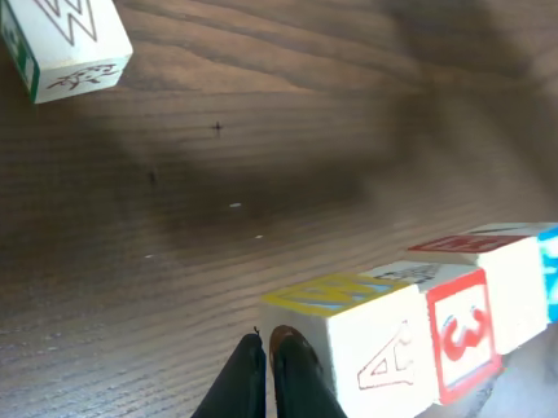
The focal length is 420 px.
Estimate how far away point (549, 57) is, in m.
0.388
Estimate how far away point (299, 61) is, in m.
0.219
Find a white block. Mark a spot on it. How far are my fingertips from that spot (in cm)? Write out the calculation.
Where the fingertips would meet: at (268, 357), depth ≈ 9.5 cm
White block: at (64, 31), depth ≈ 12.8 cm
Ahead = object depth - fingertip depth = 12.8 - 9.5 = 3.3 cm
Right of the fingertips ≈ -6.3 cm
Down from the fingertips ≈ -8.8 cm
Distance = √(ahead² + right² + down²) = √(3.3² + (-6.3)² + (-8.8)²) = 11.3 cm
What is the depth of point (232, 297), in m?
0.179
